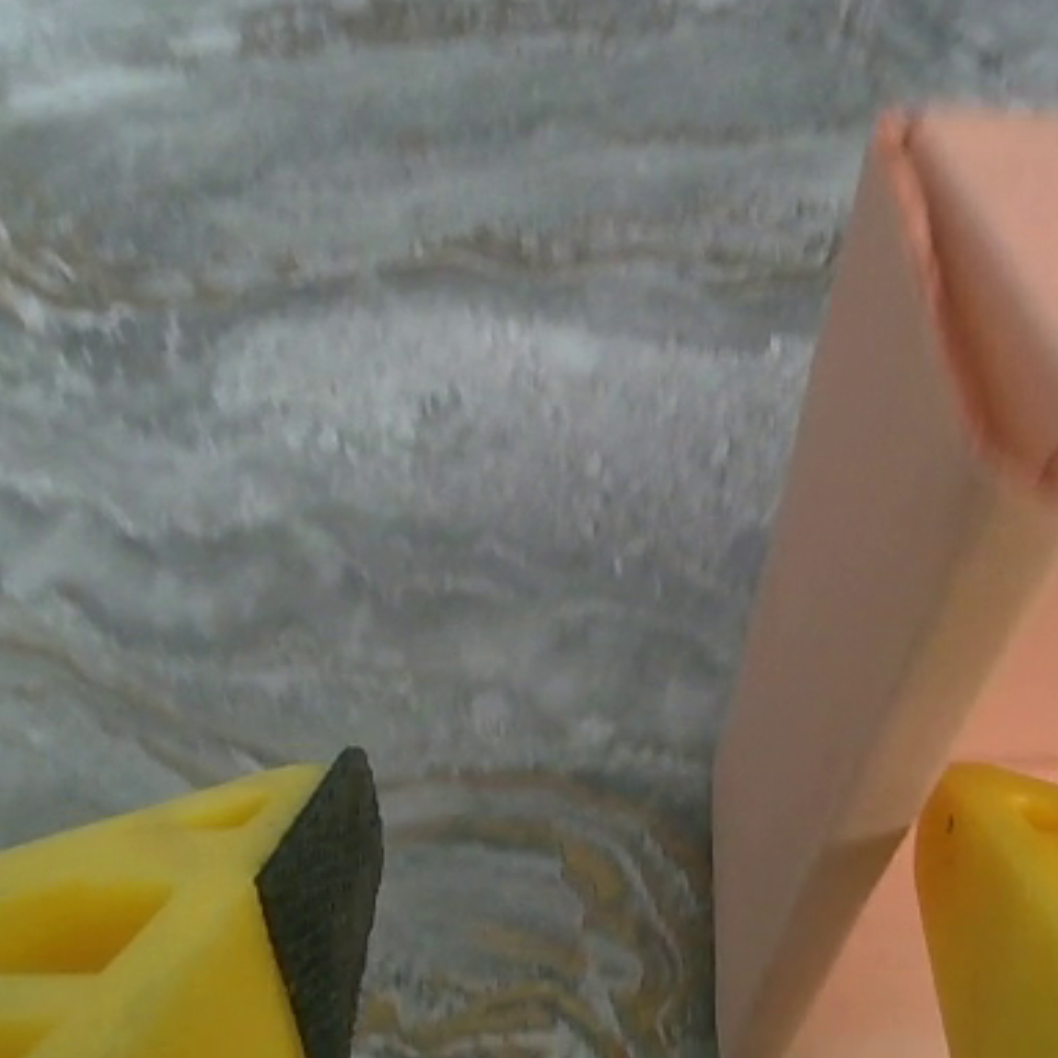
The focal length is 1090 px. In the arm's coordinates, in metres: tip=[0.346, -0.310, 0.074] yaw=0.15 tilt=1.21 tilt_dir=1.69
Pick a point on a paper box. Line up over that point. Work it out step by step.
Paper box: at (888, 667)
Going straight down, the gripper lands at: (598, 1008)
Gap right in the picture ≈ 0.015 m
Gap up in the picture ≈ 0.001 m
Picture right, in the arm's axes = (cos(yaw), sin(yaw)) = (cos(0.15), sin(0.15)) = (0.989, 0.149)
Picture up, in the arm's axes = (-sin(yaw), cos(yaw)) = (-0.149, 0.989)
Move = gap right · picture right + gap up · picture up = 0.015 · (0.989, 0.149) + 0.001 · (-0.149, 0.989) = (0.015, 0.003) m
New position = tip + move = (0.346, -0.310) + (0.015, 0.003) = (0.361, -0.307) m
Length of the move = √(0.015² + 0.003²) = 0.015 m
Lined up already (within 0.02 m)? 0.015 < 0.02, so yes
